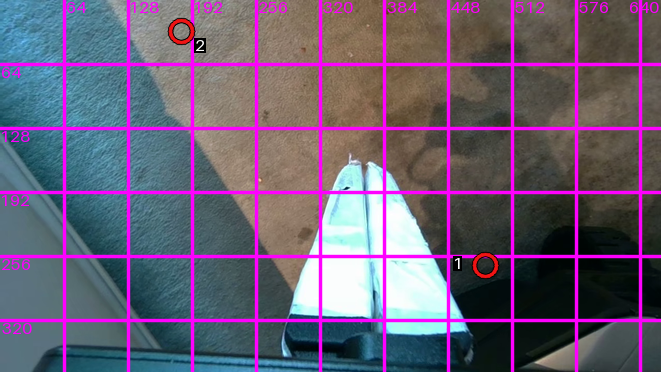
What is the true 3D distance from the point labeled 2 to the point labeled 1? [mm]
My estimate is 566 mm.
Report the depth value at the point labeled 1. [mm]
Somewhere near 526 mm.
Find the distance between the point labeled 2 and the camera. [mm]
Depth: 458 mm.
